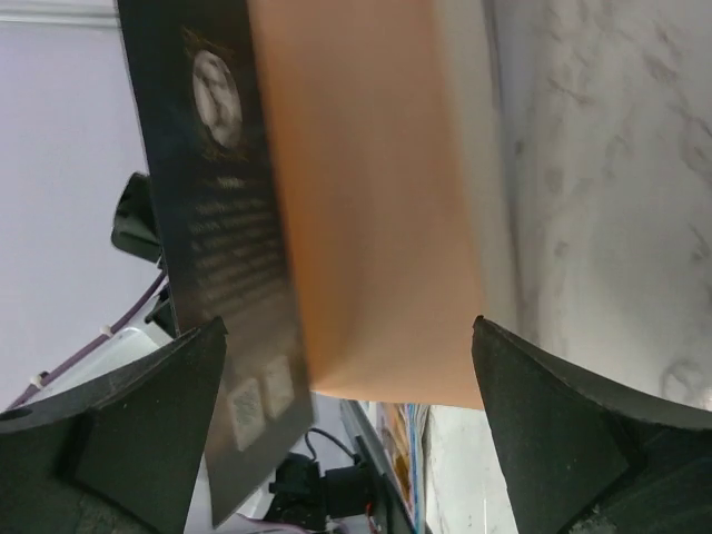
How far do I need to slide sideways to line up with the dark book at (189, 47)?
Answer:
Estimate: 5.2 centimeters to the left.
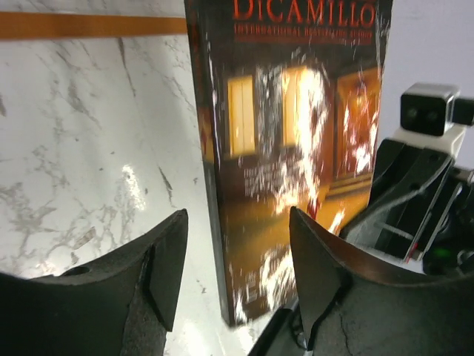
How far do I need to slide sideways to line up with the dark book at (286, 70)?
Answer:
Estimate: 2.5 centimeters to the right.
